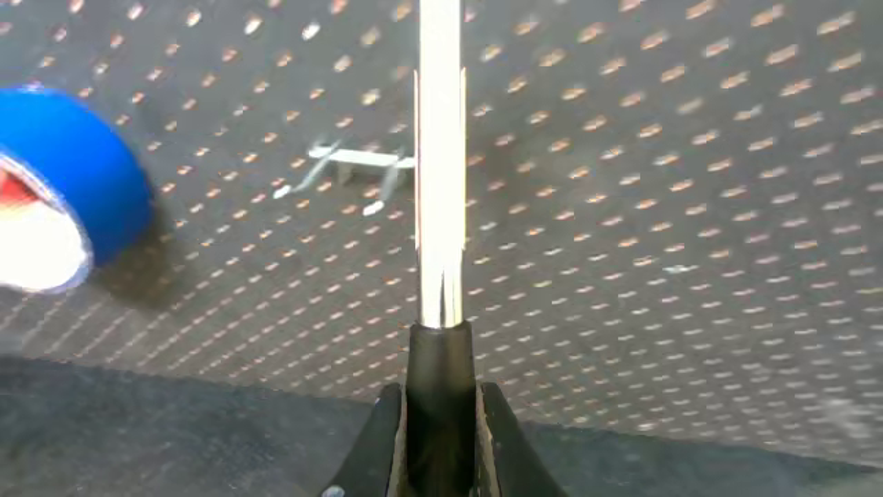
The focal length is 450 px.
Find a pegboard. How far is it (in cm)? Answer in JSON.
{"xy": [676, 283], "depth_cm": 26.1}
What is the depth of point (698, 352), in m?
0.297
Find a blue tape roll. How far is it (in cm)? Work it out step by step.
Pixel: (65, 151)
Endpoints: (35, 188), (124, 145)
Apparent span = √((124 − 35)² + (188 − 145)²) = 99 px
Real span ≈ 4.7 cm
Depth = focal length × real span / apparent span = 450 × 4.7 / 99 = 21.4 cm
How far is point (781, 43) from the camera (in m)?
0.177
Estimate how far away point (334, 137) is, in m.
0.223
